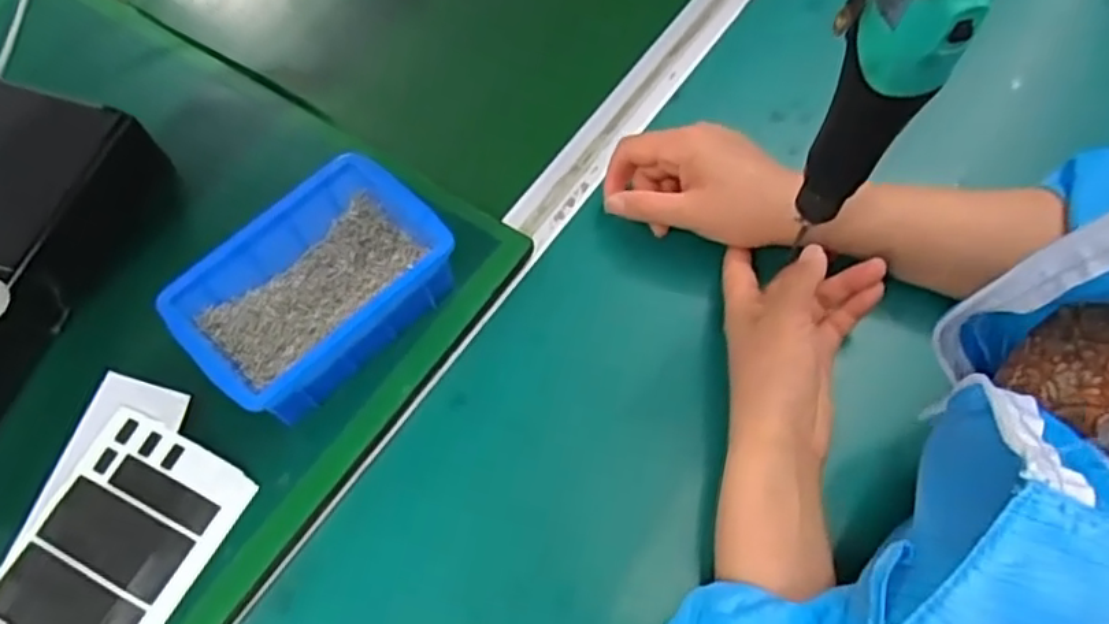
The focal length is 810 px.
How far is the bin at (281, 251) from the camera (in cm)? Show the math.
Edge pixels: (207, 378), (422, 200)
Physical span ≈ 16.2 cm
Apparent span = √((422 - 207)² + (378 - 200)²) = 279 px
Depth = focal length · physical span / apparent span = 810 · 16.2 / 279 = 47.0 cm
